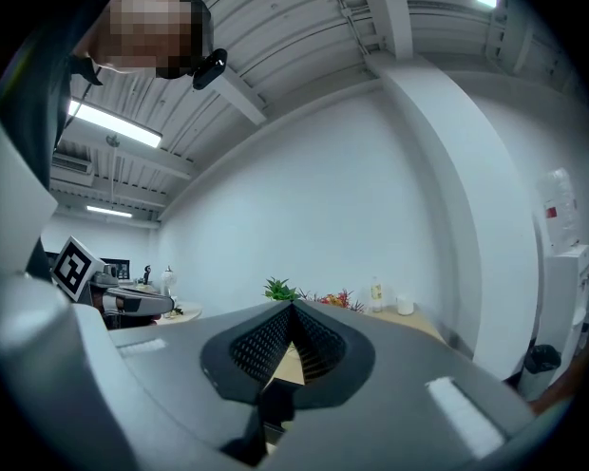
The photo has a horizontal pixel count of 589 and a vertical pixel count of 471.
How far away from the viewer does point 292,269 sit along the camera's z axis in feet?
3.847

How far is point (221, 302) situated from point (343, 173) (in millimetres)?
1879

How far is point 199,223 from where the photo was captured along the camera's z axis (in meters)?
1.912

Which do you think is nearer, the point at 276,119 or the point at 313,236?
the point at 313,236

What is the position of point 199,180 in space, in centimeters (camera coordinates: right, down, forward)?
(-157.8, -90.2, 204.7)

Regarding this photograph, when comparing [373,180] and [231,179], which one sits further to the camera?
[231,179]

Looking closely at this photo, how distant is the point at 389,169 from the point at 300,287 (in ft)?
3.713

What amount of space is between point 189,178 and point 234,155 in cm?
103.9

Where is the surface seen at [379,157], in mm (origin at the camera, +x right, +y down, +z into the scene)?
(650, -596, 913)

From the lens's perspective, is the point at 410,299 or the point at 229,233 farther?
the point at 229,233

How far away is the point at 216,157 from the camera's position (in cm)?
177.1

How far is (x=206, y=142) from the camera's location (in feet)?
5.670

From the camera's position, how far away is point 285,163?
1.312 meters

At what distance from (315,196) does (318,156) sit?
1.256 feet

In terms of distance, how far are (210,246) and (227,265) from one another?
431 millimetres

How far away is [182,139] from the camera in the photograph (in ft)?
5.019

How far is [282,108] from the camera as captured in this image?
129.8cm

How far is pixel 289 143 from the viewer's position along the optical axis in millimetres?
1320

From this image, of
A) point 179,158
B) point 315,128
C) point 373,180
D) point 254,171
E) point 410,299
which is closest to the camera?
point 410,299

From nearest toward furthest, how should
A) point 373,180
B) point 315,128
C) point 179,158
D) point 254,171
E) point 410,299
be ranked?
1. point 410,299
2. point 373,180
3. point 315,128
4. point 254,171
5. point 179,158

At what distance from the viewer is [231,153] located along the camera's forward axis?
166.3 cm

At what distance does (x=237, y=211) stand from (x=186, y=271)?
1479 mm

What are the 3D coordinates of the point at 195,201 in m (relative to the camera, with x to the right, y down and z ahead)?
(-1.633, -0.545, 2.049)
